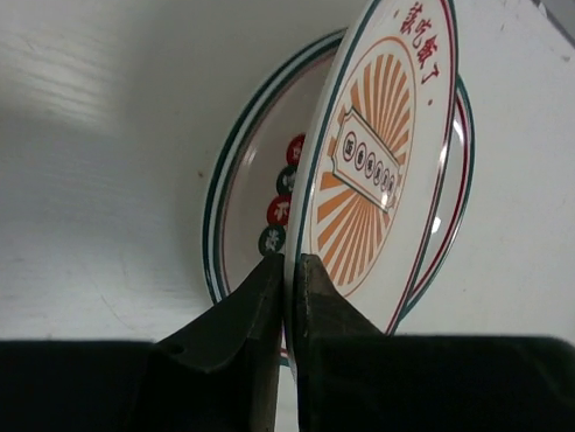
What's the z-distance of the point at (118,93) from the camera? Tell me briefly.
From the lens, the point at (118,93) is about 16.1 cm away.
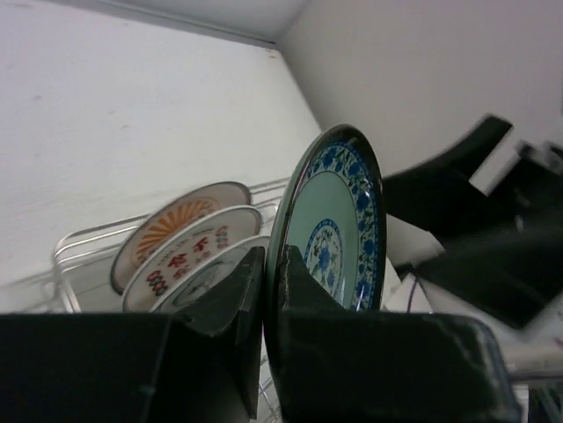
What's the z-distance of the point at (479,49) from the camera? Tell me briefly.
From the lens, the point at (479,49) is about 69.5 cm away.
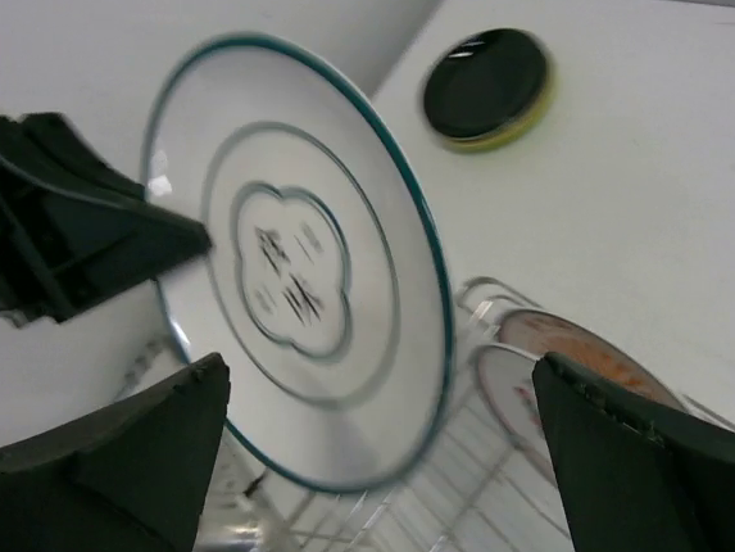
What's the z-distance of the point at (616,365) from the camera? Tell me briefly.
From the lens, the point at (616,365) is about 28.7 cm away.
